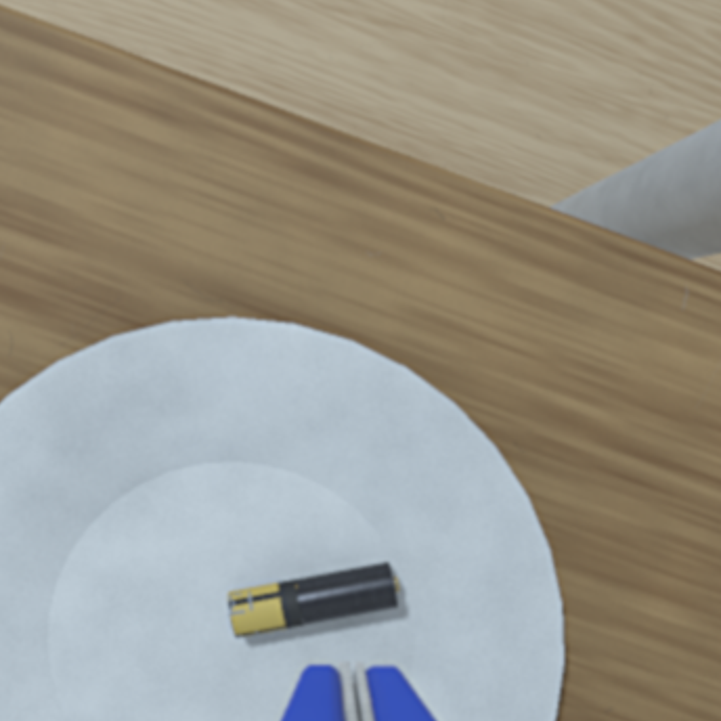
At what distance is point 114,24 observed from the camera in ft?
3.525

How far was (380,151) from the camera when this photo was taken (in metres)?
0.276

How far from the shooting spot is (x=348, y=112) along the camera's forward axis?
1.099m

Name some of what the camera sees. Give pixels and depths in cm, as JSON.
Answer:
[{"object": "plate", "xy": [130, 571], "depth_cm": 26.8}, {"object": "battery", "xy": [313, 600], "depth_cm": 25.9}]

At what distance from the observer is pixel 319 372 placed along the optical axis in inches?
10.32

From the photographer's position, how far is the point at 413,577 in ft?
0.899

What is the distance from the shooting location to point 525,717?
0.882 ft

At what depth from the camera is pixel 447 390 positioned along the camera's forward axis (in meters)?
0.279
